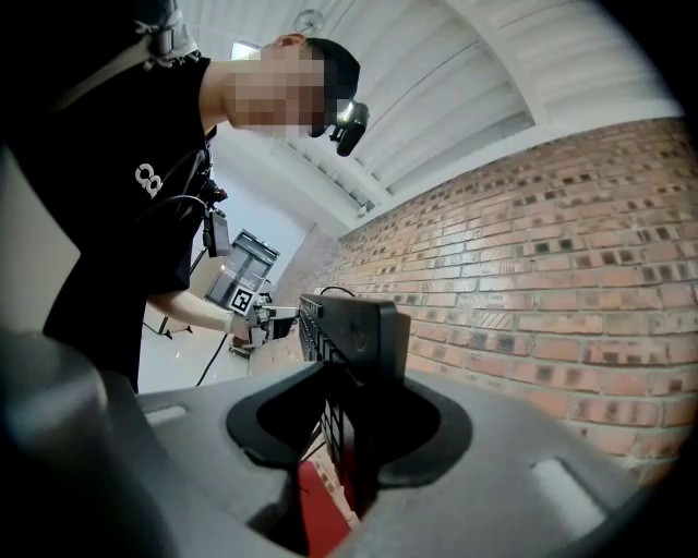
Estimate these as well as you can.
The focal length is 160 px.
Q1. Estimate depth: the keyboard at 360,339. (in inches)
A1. 3.2 in

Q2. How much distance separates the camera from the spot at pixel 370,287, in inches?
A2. 38.8 in

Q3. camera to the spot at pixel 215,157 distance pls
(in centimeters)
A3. 290.1 cm

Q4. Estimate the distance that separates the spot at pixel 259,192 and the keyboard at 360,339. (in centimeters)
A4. 697.1 cm

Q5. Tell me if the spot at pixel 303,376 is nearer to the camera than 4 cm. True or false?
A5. false

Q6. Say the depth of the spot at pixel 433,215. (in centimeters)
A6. 85.4 cm

